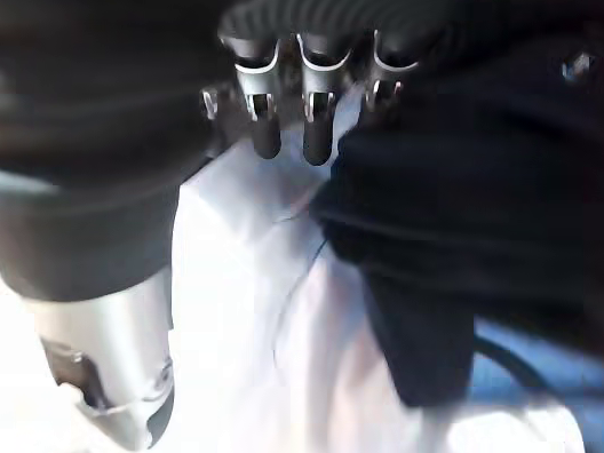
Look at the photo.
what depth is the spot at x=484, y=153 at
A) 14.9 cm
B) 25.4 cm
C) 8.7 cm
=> A
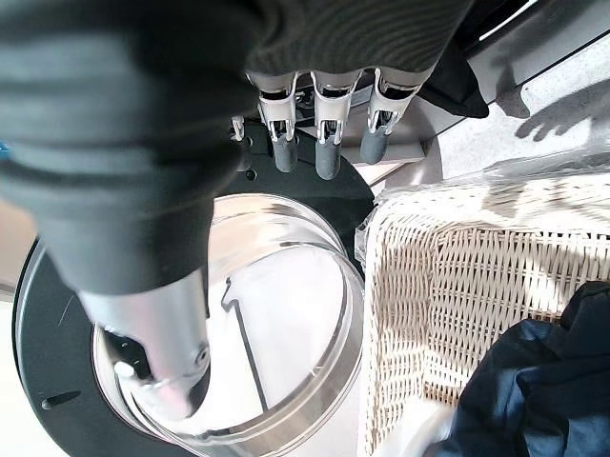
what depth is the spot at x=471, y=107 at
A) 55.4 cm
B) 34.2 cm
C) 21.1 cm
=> B
